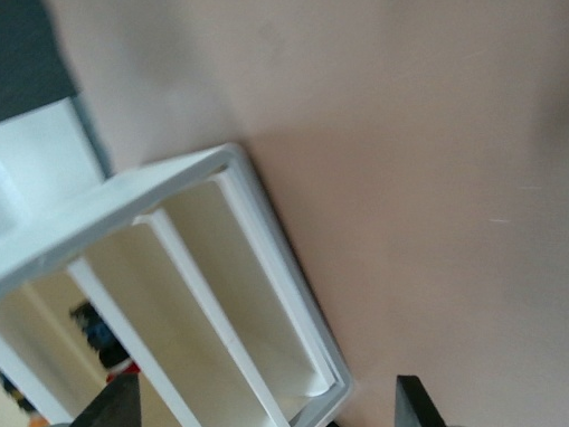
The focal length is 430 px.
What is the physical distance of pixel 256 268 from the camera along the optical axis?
0.415 metres

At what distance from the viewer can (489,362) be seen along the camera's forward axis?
0.263 meters

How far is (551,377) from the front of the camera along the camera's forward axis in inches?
9.02

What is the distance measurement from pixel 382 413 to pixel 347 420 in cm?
10.6

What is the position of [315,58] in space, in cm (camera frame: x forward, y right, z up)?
(25.2, 1.8, 8.8)

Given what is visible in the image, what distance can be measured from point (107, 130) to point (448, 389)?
602mm

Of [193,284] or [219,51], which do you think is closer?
[219,51]

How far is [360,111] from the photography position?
0.802 feet

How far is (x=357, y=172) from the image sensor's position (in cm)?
27.4

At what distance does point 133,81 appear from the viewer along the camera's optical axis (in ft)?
1.625

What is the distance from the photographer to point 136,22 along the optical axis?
1.352 feet

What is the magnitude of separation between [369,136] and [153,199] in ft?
0.545

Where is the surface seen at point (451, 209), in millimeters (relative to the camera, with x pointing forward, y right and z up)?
(228, 88, 2)

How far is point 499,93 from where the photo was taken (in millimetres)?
178

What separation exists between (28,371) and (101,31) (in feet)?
1.225

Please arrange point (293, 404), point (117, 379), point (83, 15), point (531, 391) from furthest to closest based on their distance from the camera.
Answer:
point (83, 15) > point (293, 404) > point (531, 391) > point (117, 379)

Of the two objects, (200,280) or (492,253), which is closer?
(492,253)

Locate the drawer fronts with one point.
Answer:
[174,320]
